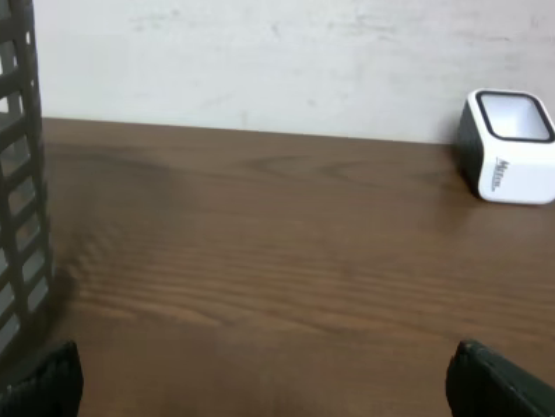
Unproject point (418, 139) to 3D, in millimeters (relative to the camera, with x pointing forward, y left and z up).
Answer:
(614, -188, 93)

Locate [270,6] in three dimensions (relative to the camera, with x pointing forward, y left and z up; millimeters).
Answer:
(532, 9, 238)

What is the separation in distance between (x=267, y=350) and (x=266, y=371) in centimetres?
1.7

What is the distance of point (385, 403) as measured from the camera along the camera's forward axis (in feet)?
0.910

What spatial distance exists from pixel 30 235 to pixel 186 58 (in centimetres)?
37.7

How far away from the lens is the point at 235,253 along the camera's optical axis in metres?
0.388

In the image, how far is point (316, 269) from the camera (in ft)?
1.238

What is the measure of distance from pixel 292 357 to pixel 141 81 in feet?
1.403

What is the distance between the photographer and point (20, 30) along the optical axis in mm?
199

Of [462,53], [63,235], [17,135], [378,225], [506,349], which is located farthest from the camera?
[462,53]

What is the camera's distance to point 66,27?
55.0 centimetres

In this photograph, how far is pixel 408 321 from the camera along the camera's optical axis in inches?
13.22

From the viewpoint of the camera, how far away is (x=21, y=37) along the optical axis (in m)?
0.201

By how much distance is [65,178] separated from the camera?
47.3 cm

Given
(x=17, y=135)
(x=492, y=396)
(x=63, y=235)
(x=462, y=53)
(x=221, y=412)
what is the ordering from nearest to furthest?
(x=492, y=396) < (x=17, y=135) < (x=221, y=412) < (x=63, y=235) < (x=462, y=53)

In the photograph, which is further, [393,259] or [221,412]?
[393,259]

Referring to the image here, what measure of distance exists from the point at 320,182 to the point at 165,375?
0.916 ft

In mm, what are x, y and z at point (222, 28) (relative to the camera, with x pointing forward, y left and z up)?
(546, 67, 218)

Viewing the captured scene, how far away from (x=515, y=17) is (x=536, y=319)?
0.368 metres

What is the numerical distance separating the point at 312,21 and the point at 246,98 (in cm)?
12.5

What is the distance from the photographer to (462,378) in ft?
0.298

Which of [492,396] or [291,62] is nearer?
[492,396]

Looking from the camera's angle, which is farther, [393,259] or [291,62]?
[291,62]
